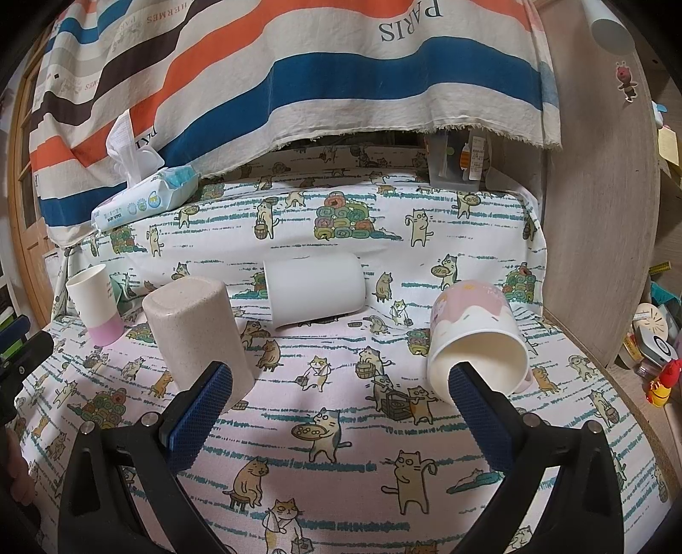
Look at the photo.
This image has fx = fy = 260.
Prompt: Please compare the spot at pixel (203, 484) and the spot at pixel (429, 120) and say which is nearer to the camera.
[1] the spot at pixel (429, 120)
[2] the spot at pixel (203, 484)
Response: [2]

Prompt: Give me the direct distance from the spot at pixel (326, 482) to the spot at pixel (429, 120).
[1] 0.358 metres
[2] 0.079 metres
[3] 0.168 metres
Response: [1]

Prompt: Can you tell how much farther the camera is from the spot at pixel (156, 223) than from the spot at pixel (221, 448)?
[1] 0.283 metres
[2] 0.168 metres
Response: [2]

Prompt: how far apart the spot at pixel (156, 223) and the spot at pixel (357, 108)
[1] 0.661 metres
[2] 0.333 metres
[3] 1.314 metres
Response: [2]

Prompt: the spot at pixel (357, 108) or the spot at pixel (424, 476) nearer to camera
[1] the spot at pixel (357, 108)
[2] the spot at pixel (424, 476)
Response: [2]

